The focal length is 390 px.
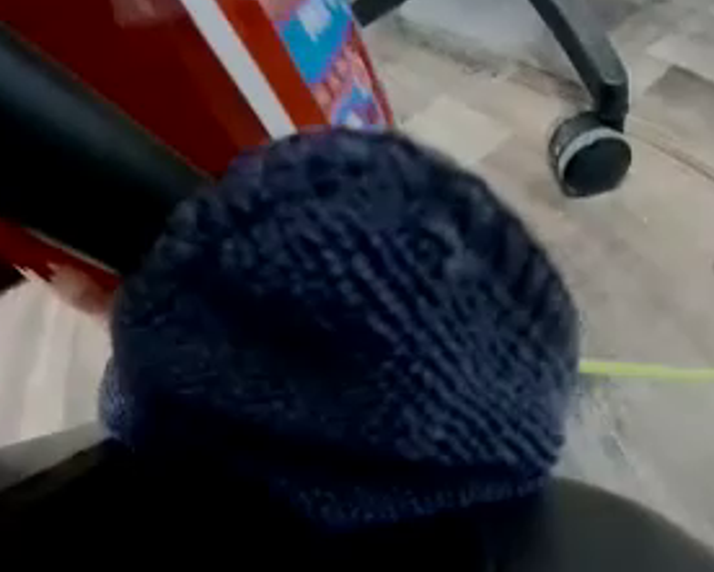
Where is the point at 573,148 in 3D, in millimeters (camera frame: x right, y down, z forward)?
(169, -96, 288)

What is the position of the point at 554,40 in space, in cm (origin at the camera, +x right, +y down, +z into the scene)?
(26.7, -28.8, 43.8)

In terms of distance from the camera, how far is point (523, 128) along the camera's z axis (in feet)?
1.268

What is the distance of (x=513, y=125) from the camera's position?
0.392 meters

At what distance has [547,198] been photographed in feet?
1.104

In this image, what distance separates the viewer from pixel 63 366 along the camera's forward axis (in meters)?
0.429

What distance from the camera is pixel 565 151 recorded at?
11.53 inches

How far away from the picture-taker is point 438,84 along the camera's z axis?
0.472 meters

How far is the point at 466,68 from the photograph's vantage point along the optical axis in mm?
470

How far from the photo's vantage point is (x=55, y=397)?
400mm

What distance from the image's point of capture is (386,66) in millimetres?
541

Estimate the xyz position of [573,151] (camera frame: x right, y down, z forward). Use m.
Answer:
(0.169, -0.094, 0.289)
